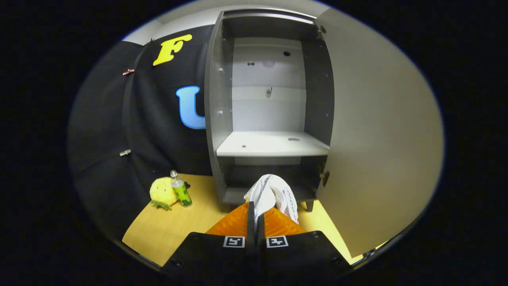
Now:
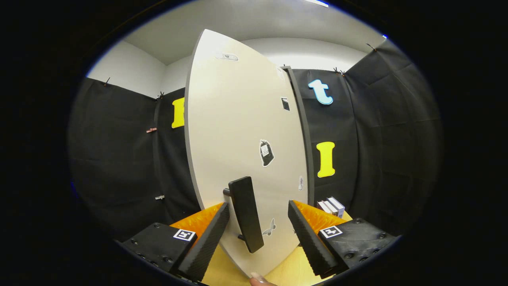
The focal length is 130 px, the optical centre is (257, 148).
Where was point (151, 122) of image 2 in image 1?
[131, 63]
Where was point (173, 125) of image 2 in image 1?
[155, 63]
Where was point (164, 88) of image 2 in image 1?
[155, 36]
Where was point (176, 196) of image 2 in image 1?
[145, 149]
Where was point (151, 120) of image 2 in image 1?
[131, 62]
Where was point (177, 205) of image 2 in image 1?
[147, 162]
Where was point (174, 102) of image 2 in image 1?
[163, 43]
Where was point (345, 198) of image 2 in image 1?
hidden
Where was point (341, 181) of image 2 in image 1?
hidden
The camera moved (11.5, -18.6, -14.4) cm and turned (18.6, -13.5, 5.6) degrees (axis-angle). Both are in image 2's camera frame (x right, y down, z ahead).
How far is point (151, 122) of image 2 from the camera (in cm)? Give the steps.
Same point in image 1: (131, 63)
Lens distortion: too large to triangulate
Depth ≈ 95.7 cm
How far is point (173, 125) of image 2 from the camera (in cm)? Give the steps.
Same point in image 1: (155, 63)
Lens distortion: too large to triangulate
Depth ≈ 98.3 cm
